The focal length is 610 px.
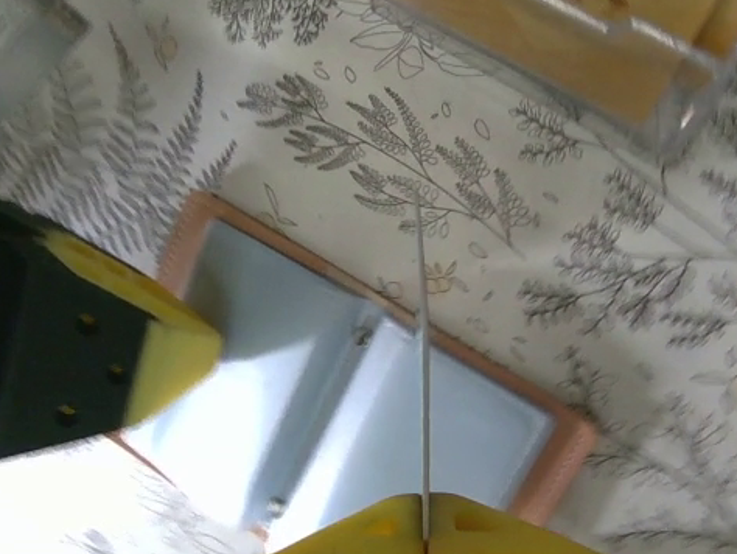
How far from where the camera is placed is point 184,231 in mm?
224

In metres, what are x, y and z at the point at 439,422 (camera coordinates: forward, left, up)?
(0.187, -0.022, -0.045)

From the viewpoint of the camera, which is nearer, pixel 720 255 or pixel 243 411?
pixel 720 255

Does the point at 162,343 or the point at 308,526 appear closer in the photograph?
the point at 162,343

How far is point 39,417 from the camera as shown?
0.559 feet

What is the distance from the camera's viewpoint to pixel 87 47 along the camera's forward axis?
0.784 feet

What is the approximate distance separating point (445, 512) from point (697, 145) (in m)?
0.134

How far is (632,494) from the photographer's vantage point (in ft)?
0.578

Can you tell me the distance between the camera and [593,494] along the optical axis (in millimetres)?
181

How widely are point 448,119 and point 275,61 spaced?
0.210 feet

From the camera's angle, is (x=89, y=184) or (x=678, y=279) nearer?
(x=678, y=279)

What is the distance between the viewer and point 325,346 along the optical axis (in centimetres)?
19.9

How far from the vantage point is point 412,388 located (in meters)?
0.189

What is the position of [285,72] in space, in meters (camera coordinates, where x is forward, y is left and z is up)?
(0.208, 0.028, 0.069)

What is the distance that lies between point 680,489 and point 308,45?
0.182 m

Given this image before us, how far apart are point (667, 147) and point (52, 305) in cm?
17.0

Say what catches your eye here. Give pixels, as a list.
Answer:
- thin teal-blue credit card (423, 371)

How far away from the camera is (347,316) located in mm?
195
